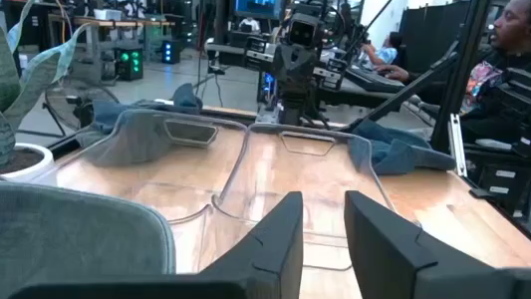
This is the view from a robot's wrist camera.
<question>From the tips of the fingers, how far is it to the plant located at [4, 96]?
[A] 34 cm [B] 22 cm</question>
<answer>A</answer>
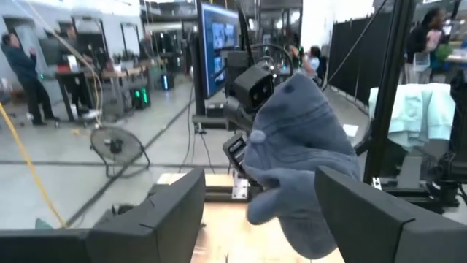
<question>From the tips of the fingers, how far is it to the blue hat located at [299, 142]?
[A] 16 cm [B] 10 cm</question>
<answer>B</answer>
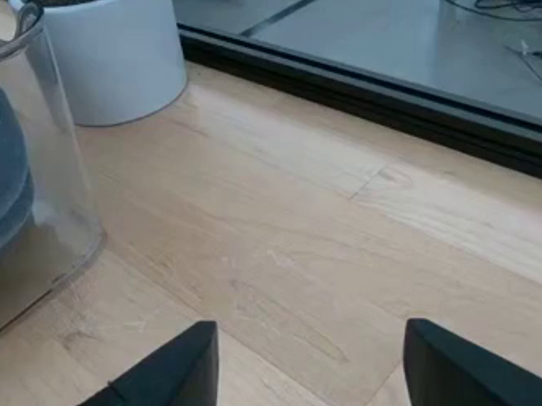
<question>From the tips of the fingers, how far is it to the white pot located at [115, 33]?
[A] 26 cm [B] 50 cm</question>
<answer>A</answer>
